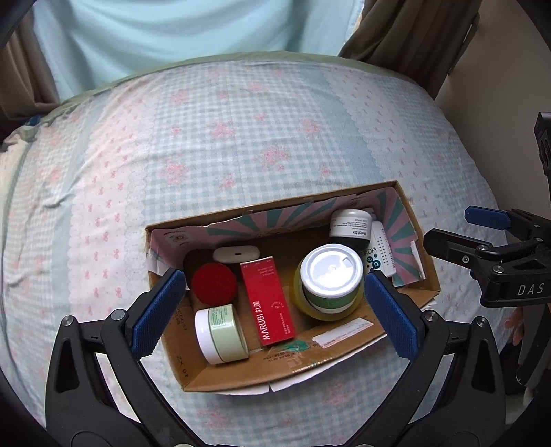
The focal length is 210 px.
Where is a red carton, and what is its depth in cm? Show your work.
Location: (267, 298)
Endpoints: (250, 305), (284, 295)
Size in the image = sqrt((284 - 250)^2 + (305 - 295)^2) = 35 px
True size: about 4.0 cm
Distance from the camera = focal length * true size / size in the image = 210 * 4.0 / 35 = 24.0 cm
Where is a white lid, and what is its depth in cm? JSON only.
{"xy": [331, 270], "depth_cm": 21.6}
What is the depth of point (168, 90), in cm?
40.0
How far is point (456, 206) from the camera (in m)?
0.377
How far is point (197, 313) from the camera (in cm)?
20.2
